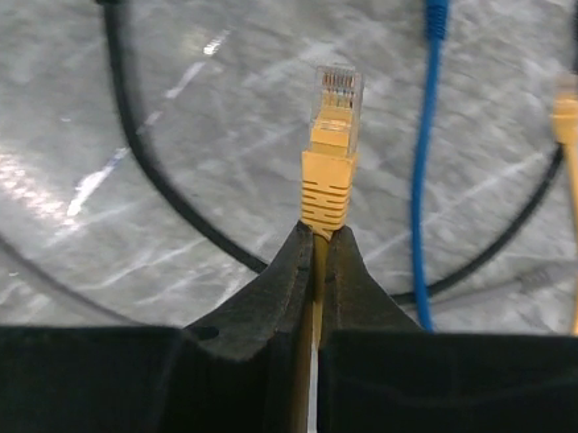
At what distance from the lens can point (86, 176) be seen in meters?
0.243

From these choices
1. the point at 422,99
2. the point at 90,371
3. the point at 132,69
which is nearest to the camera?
the point at 90,371

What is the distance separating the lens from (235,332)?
3.05 inches

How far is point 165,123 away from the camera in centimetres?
24.5

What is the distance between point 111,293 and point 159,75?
0.337 feet

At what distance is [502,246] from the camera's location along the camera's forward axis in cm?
27.4

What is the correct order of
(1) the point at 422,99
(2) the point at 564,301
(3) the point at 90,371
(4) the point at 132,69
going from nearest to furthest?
1. (3) the point at 90,371
2. (4) the point at 132,69
3. (1) the point at 422,99
4. (2) the point at 564,301

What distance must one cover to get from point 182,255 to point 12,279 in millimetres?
73

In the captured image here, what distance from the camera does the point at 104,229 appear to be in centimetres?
24.7

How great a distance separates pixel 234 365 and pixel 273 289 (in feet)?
0.175

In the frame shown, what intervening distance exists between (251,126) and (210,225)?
0.168ft

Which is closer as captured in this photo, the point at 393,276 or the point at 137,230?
the point at 137,230

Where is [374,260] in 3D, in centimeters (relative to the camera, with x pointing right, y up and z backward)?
(4.4, -2.3, -26.9)

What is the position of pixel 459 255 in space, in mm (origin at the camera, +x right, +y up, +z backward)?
(92, -21, -276)

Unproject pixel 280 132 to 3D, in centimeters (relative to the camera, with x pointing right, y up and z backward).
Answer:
(-0.4, 4.1, -25.4)

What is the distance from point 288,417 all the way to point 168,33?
0.213 metres

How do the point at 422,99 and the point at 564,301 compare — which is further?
the point at 564,301

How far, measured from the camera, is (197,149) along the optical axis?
24.9cm

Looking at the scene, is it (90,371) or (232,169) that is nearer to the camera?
(90,371)

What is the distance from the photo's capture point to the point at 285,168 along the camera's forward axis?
0.840 feet

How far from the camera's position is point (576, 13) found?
269 mm

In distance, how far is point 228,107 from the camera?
0.249 meters

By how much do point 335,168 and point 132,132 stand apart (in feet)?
0.445
